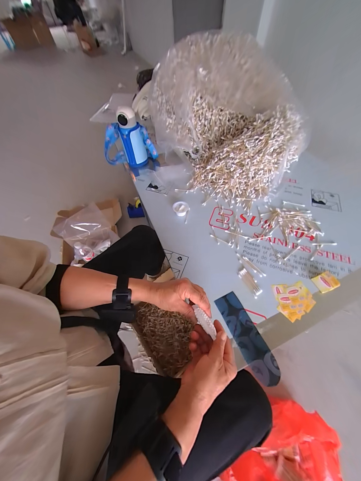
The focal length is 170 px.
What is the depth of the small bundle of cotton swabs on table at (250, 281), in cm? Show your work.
Edge pixels: (240, 269), (259, 294)
Real size: about 8.6 cm
Size in the image = sqrt((259 - 240)^2 + (294 - 269)^2) = 31 px
Depth = focal length * real size / size in the image = 170 * 8.6 / 31 = 47.2 cm
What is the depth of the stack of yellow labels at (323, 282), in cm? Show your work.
Edge pixels: (316, 287), (336, 277)
Real size: about 5.8 cm
Size in the image = sqrt((336 - 316)^2 + (287 - 277)^2) = 22 px
Depth = focal length * real size / size in the image = 170 * 5.8 / 22 = 44.8 cm
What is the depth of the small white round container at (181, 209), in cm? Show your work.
Edge pixels: (172, 208), (189, 208)
Real size: about 6.0 cm
Size in the image = 189 - 172 = 17 px
Depth = focal length * real size / size in the image = 170 * 6.0 / 17 = 60.0 cm
